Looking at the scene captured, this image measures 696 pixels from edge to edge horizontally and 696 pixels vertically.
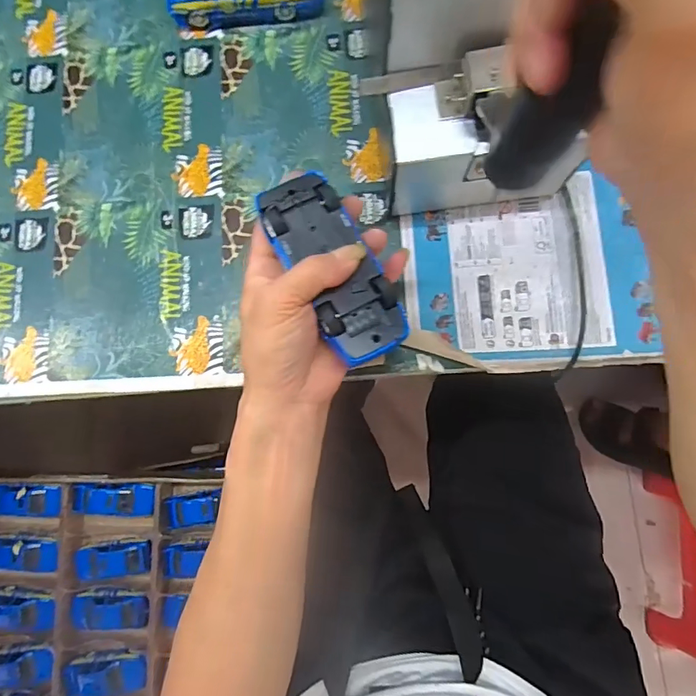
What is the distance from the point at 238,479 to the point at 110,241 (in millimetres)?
222

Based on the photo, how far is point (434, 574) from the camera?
1.487 feet

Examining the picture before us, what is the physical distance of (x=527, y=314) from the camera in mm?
342

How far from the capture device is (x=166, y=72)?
37.8cm

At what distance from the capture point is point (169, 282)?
355mm

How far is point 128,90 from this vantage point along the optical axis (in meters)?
0.379

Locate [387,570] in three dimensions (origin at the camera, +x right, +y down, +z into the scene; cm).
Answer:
(3.8, 22.0, 46.5)

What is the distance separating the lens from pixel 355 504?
535mm

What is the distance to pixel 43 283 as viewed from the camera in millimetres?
358

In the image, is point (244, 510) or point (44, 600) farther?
point (44, 600)

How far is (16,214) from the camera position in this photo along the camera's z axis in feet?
1.199

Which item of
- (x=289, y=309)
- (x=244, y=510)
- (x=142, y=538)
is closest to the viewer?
(x=289, y=309)

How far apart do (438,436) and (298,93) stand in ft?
1.414

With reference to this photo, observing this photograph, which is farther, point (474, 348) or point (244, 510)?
point (474, 348)

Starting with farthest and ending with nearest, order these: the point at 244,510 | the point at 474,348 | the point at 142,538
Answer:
the point at 142,538 > the point at 474,348 > the point at 244,510

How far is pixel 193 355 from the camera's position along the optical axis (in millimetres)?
347

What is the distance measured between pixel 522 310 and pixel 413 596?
0.287 meters

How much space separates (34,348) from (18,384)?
30 mm

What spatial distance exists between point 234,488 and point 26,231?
0.910 feet

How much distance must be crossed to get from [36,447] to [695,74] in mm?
1596

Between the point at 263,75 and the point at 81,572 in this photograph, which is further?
the point at 81,572

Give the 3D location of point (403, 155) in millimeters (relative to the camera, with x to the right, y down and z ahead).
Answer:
(33, -117, 278)

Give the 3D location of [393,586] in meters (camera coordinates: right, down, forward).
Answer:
(0.043, 0.229, 0.451)
